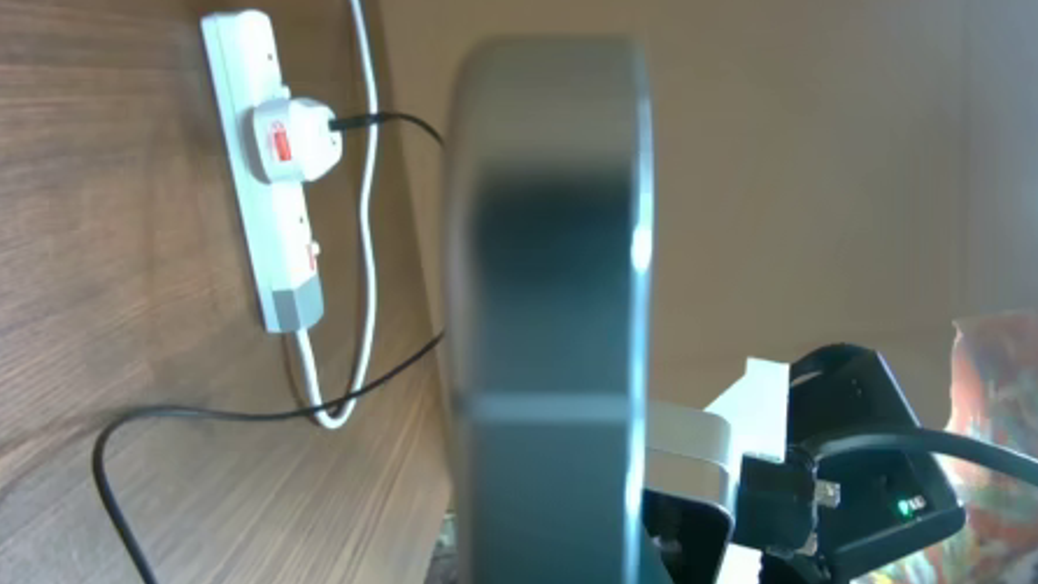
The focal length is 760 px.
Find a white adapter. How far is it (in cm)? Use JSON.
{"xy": [282, 140], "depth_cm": 44.1}
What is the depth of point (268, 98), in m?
0.47
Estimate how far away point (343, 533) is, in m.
0.59
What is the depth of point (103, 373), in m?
0.33
